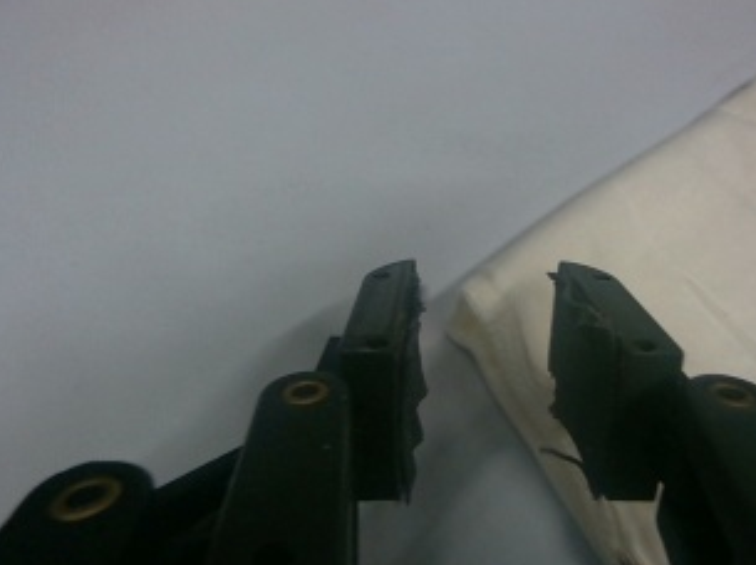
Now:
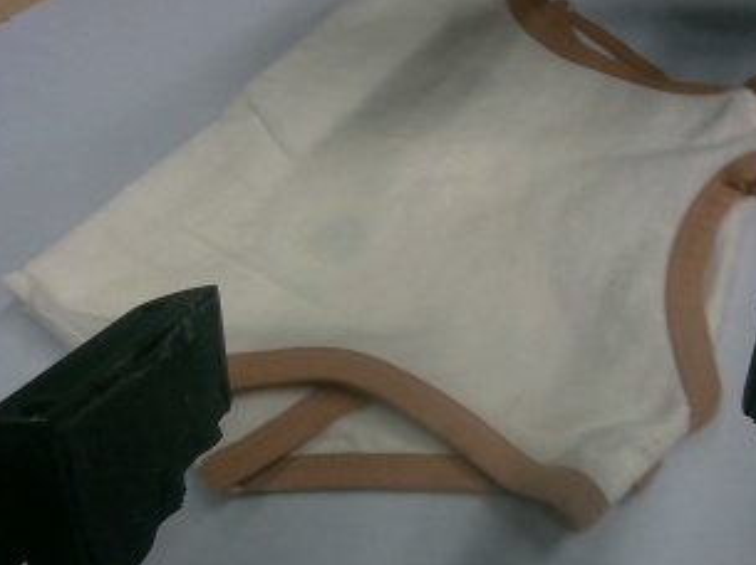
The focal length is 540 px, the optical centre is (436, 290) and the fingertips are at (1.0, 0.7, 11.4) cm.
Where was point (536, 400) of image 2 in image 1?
out of view
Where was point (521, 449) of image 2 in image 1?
out of view
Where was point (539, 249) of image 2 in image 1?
out of view
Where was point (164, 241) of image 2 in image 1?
[664, 296]
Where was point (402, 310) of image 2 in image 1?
out of view
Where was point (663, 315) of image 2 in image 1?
out of view
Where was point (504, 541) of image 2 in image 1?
out of view
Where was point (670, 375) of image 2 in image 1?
out of view
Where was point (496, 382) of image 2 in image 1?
out of view
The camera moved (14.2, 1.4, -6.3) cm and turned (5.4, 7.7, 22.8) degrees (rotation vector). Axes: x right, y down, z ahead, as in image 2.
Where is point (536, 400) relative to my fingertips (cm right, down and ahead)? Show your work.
Match in image 1: out of view, so can't triangulate
Depth by eye ≈ 16.8 cm
Right of the camera = (x - centre x) × depth / focal length = (536 - 436) × 16.8 / 540 = 3.1 cm
Down from the camera = (y - centre y) × depth / focal length = (400 - 290) × 16.8 / 540 = 3.4 cm
Offset = (right, down, depth) - fingertips = (3.1, 3.4, 16.8) - (1.0, 0.7, 11.4) = (2.1, 2.7, 5.4) cm
Between the fingers? no
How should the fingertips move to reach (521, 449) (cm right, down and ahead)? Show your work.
Match in image 1: out of view, so can't triangulate
Depth by eye ≈ 16.0 cm
Right of the camera = (x - centre x) × depth / focal length = (521 - 436) × 16.0 / 540 = 2.5 cm
Down from the camera = (y - centre y) × depth / focal length = (449 - 290) × 16.0 / 540 = 4.7 cm
Offset = (right, down, depth) - fingertips = (2.5, 4.7, 16.0) - (1.0, 0.7, 11.4) = (1.5, 4.0, 4.6) cm
Between the fingers? no
